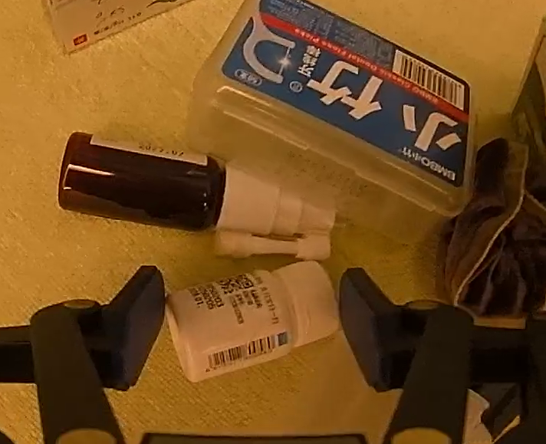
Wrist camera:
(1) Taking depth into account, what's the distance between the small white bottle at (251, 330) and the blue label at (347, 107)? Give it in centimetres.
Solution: approximately 6.7 cm
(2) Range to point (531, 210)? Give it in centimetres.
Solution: approximately 12.9 cm
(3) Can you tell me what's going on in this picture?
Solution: A black gripper is positioned around a small white bottle on a yellowish surface, with a dark spray-type bottle, a clear plastic box of dental floss picks and a dark crumpled fabric item nearby.
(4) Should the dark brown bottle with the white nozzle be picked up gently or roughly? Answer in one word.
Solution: Gently
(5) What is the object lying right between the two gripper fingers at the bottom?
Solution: It is a small white bottle with a printed label and a barcode.
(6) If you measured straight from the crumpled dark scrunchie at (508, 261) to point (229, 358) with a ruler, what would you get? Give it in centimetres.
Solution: approximately 8.7 cm
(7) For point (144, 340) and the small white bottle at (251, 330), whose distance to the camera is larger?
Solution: the small white bottle at (251, 330)
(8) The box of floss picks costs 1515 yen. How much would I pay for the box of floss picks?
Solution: 1515 yen
